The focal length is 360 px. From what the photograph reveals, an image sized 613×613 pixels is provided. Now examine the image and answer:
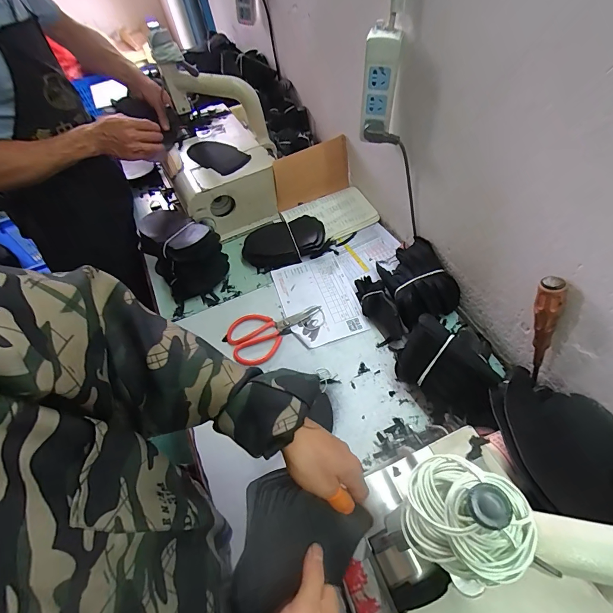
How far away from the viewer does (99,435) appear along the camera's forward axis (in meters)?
0.278

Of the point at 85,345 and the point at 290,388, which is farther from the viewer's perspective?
the point at 290,388

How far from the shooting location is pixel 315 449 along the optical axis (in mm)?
336

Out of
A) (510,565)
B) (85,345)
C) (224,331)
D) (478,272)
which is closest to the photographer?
(510,565)

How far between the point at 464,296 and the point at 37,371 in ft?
2.086

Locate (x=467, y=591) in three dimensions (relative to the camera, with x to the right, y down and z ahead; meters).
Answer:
(0.157, 0.279, 0.351)

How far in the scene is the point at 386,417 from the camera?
0.593 metres

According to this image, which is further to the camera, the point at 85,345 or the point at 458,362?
the point at 458,362

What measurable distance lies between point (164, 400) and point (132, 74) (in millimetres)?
813

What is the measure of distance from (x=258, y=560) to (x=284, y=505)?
5.1cm

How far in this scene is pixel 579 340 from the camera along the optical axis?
18.58 inches

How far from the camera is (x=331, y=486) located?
0.342 meters

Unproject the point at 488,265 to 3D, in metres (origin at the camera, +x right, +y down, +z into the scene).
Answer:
(0.292, -0.066, 0.577)

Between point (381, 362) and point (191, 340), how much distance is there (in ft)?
1.258

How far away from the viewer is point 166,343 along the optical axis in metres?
0.347

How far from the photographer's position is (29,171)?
692mm

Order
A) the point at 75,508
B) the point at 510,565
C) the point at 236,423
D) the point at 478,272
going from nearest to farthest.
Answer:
the point at 510,565, the point at 75,508, the point at 236,423, the point at 478,272

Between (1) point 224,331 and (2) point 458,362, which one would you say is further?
(1) point 224,331

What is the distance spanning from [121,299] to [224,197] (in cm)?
49.6

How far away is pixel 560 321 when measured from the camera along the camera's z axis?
48.1 centimetres

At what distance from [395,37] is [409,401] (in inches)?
21.95

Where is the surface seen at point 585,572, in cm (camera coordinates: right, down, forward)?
(20.8, 19.8, 26.7)

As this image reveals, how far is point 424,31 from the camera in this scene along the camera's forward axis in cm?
49.5
